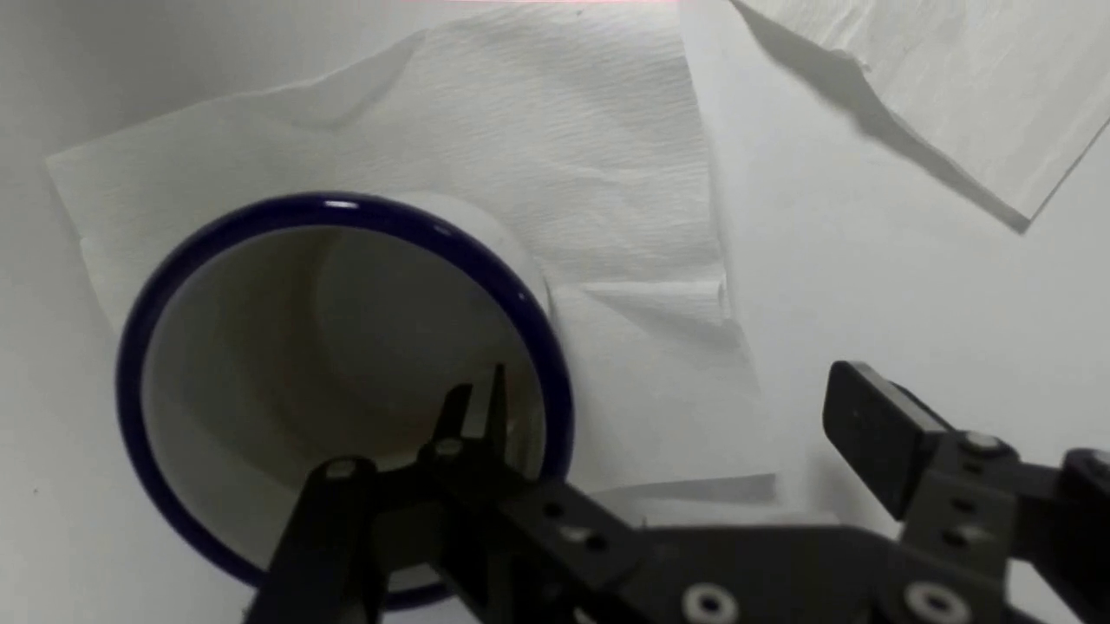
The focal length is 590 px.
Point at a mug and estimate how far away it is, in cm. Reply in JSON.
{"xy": [344, 302], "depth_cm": 19.4}
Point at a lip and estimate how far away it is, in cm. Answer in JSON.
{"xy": [391, 217], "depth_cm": 10.9}
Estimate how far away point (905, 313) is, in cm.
19.4
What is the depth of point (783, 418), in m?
0.20
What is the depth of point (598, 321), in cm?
19.4
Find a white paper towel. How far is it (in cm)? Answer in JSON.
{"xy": [984, 70], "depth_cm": 17.1}
